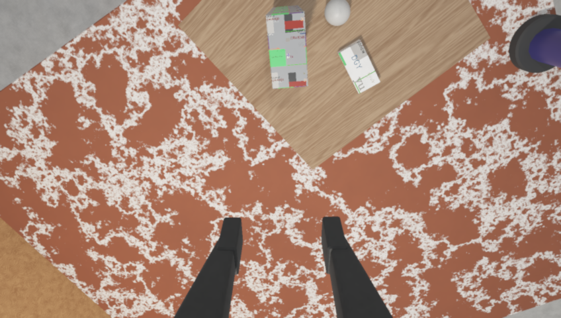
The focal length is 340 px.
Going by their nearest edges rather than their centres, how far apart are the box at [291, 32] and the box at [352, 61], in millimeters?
61
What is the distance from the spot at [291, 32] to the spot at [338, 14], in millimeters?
190
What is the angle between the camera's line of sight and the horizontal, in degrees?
64
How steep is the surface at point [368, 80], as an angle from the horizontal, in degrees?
0
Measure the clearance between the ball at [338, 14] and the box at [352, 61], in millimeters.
38
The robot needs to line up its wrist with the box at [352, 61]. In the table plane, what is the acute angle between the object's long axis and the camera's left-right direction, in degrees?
59
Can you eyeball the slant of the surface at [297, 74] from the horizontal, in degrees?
0
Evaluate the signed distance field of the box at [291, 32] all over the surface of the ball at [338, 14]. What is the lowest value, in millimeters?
40
